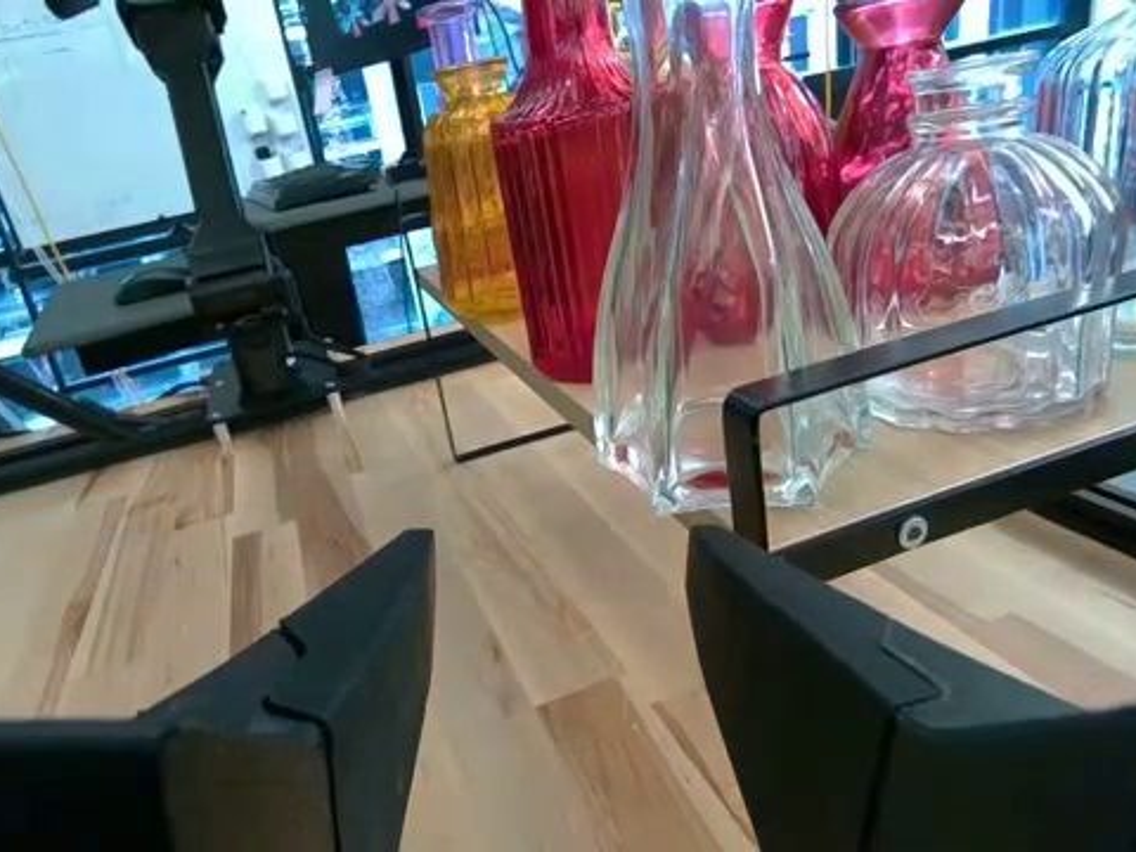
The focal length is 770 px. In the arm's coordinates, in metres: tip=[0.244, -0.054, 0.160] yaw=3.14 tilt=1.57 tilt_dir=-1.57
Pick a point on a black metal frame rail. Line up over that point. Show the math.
Black metal frame rail: at (1037, 486)
Where the gripper would land: below the picture
Offset right in the picture ≈ 0.105 m
Offset up in the picture ≈ 0.057 m
Picture right, in the arm's axes = (cos(yaw), sin(yaw)) = (cos(3.14), sin(3.14)) = (-1.000, 0.002)
Picture up, in the arm's axes = (-sin(yaw), cos(yaw)) = (-0.002, -1.000)
Move = offset right × picture right + offset up × picture up = 0.105 × (-1.000, 0.002) + 0.057 × (-0.002, -1.000) = (-0.105, -0.057) m
Goal = tip + move = (0.244, -0.054) + (-0.105, -0.057) = (0.139, -0.111) m
Length of the move = √((-0.105)² + (-0.057)²) = 0.119 m
Lined up already (within 0.02 m)? 0.119 ≥ 0.02, so no
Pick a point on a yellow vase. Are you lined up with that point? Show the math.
Yellow vase: at (481, 292)
Where the gripper would land: below the picture
Offset right in the picture ≈ -0.017 m
Offset up in the picture ≈ 0.266 m
Picture right, in the arm's axes = (cos(yaw), sin(yaw)) = (cos(3.14), sin(3.14)) = (-1.000, 0.002)
Picture up, in the arm's axes = (-sin(yaw), cos(yaw)) = (-0.002, -1.000)
Move = offset right × picture right + offset up × picture up = -0.017 × (-1.000, 0.002) + 0.266 × (-0.002, -1.000) = (0.016, -0.266) m
Goal = tip + move = (0.244, -0.054) + (0.016, -0.266) = (0.260, -0.320) m
Length of the move = √(0.016² + (-0.266)²) = 0.266 m
Lined up (within 0.02 m)? 0.266 ≥ 0.02, so no
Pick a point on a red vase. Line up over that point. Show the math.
Red vase: at (564, 121)
Where the gripper would land: below the picture
Offset right in the picture ≈ 0.022 m
Offset up in the picture ≈ 0.157 m
Picture right, in the arm's axes = (cos(yaw), sin(yaw)) = (cos(3.14), sin(3.14)) = (-1.000, 0.002)
Picture up, in the arm's axes = (-sin(yaw), cos(yaw)) = (-0.002, -1.000)
Move = offset right × picture right + offset up × picture up = 0.022 × (-1.000, 0.002) + 0.157 × (-0.002, -1.000) = (-0.022, -0.157) m
Goal = tip + move = (0.244, -0.054) + (-0.022, -0.157) = (0.222, -0.211) m
Length of the move = √((-0.022)² + (-0.157)²) = 0.159 m
Lined up already (within 0.02 m)? 0.159 ≥ 0.02, so no
